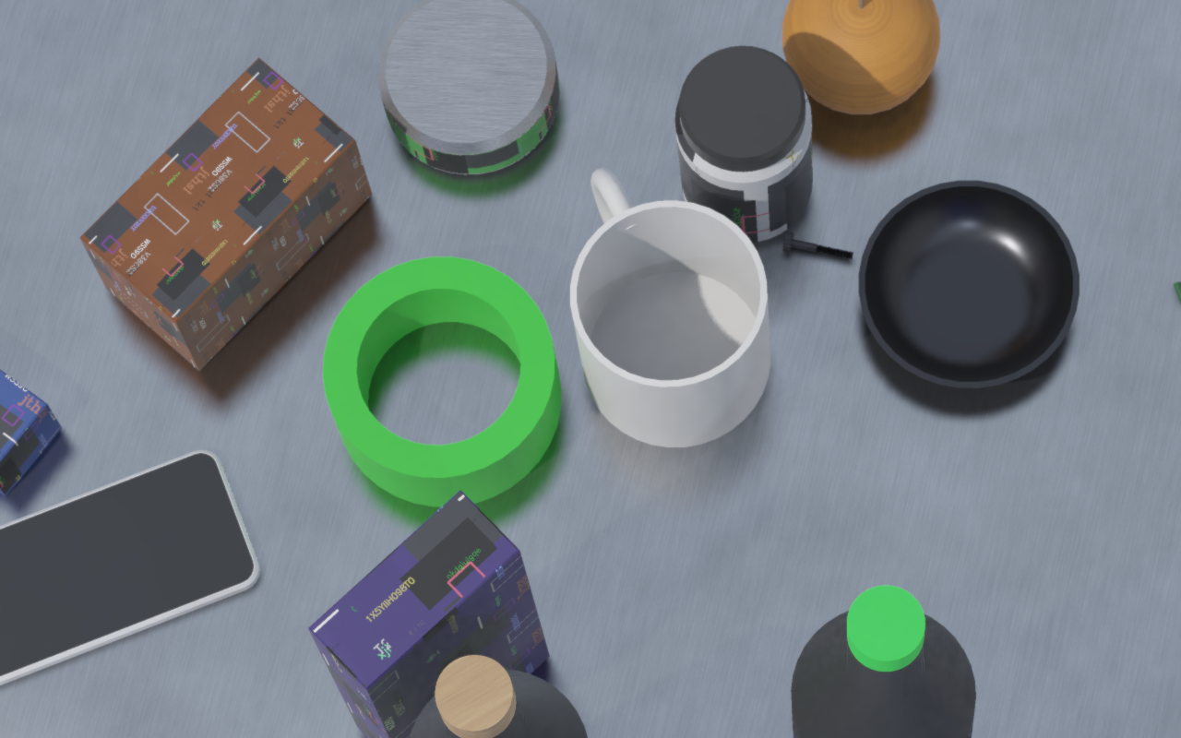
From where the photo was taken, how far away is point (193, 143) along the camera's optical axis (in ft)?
6.198

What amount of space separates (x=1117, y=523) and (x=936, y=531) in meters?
0.083

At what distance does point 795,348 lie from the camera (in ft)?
6.290

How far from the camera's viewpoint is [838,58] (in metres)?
1.896

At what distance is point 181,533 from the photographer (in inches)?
74.73

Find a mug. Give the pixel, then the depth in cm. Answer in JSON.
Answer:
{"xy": [670, 318], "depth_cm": 192.1}

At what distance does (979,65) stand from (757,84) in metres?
0.157

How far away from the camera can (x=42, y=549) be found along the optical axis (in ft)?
6.233

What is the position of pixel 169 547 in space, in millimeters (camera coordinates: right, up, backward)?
(-196, -83, -1896)

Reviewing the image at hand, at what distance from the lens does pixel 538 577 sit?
1890mm

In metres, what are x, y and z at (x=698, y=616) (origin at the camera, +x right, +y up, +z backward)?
(0.050, -0.114, -1.879)

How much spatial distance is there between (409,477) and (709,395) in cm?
14.4

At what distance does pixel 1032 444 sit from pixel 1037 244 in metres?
0.095

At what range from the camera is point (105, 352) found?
1937 mm

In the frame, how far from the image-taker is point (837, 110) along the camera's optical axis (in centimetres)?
192.8

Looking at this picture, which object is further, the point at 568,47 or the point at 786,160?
the point at 568,47

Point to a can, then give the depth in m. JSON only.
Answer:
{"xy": [469, 83], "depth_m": 1.931}
